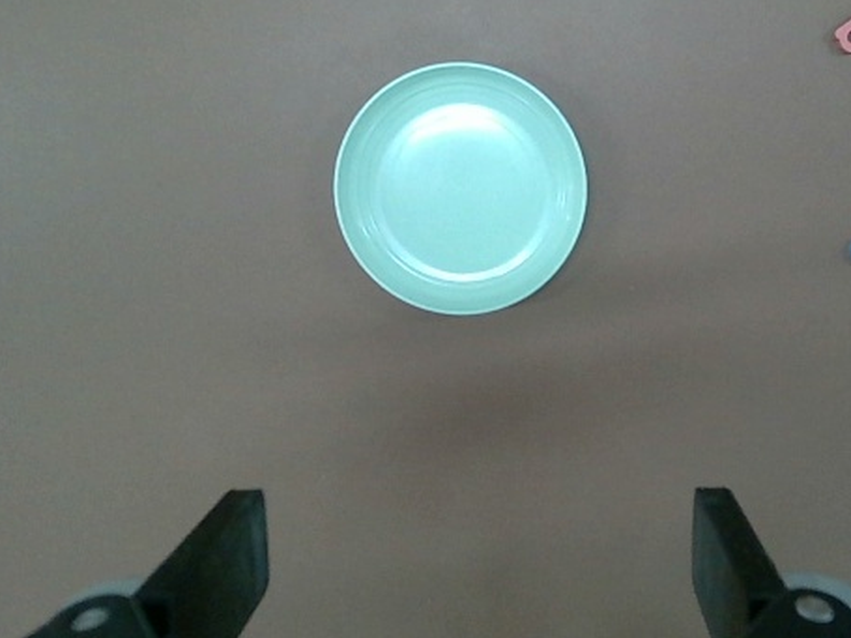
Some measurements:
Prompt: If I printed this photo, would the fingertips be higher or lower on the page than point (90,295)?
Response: lower

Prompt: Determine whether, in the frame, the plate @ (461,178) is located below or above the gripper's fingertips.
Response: above

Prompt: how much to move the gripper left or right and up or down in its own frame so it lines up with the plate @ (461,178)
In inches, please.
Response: left by 1.7in, up by 2.6in

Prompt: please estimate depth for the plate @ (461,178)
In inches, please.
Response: around 23.1in

